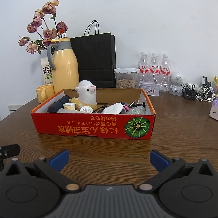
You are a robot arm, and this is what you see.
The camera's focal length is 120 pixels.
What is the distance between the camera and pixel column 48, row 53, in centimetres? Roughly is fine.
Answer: 48 centimetres
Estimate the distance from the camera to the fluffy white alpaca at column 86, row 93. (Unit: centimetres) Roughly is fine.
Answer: 37 centimetres
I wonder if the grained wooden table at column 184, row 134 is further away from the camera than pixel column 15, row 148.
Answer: Yes
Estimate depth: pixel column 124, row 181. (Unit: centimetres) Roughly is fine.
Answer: 19 centimetres
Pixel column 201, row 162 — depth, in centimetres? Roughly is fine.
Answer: 7 centimetres
